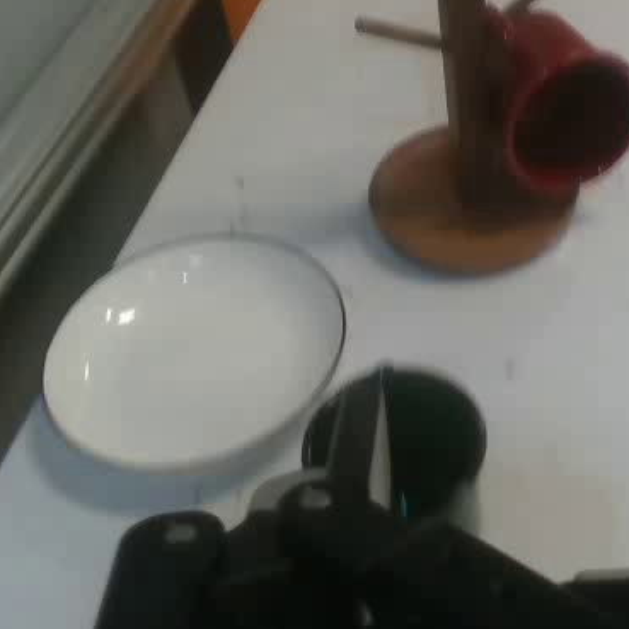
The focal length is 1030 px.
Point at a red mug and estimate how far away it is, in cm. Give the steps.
Pixel: (575, 106)
Edges: (562, 20), (579, 183)
Size in pixels = √((579 − 562)² + (183 − 20)²) = 164 px
Physical size ≈ 10.8 cm
Distance = focal length × physical size ÷ size in pixels = 1030 × 10.8 ÷ 164 = 67.8 cm
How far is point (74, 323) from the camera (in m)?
0.64
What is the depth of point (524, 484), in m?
0.57
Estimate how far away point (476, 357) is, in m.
0.64
